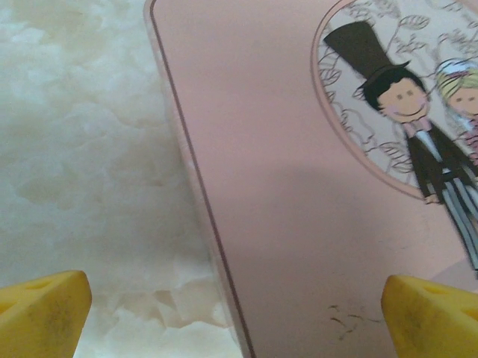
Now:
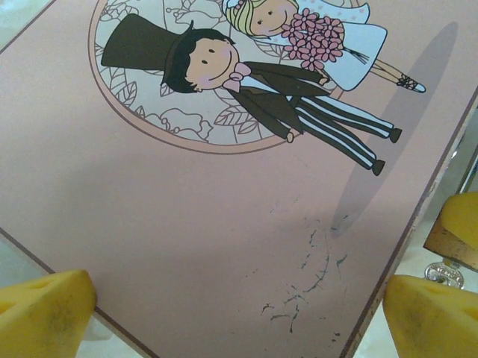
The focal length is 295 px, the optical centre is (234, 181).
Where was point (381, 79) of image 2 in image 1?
out of view
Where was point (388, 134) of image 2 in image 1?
out of view
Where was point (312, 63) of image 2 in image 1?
out of view
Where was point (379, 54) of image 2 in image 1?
out of view
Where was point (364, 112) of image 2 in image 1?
out of view
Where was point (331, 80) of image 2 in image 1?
out of view
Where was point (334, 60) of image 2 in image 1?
out of view
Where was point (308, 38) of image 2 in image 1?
out of view
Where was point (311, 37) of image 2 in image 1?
out of view
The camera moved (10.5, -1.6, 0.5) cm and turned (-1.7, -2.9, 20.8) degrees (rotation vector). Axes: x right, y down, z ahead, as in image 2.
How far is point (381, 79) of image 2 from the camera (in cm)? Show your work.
Match in image 1: out of view, so can't triangulate
Depth by eye ≈ 11.6 cm
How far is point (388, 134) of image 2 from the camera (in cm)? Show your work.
Match in image 1: out of view, so can't triangulate
Depth by eye ≈ 10.8 cm
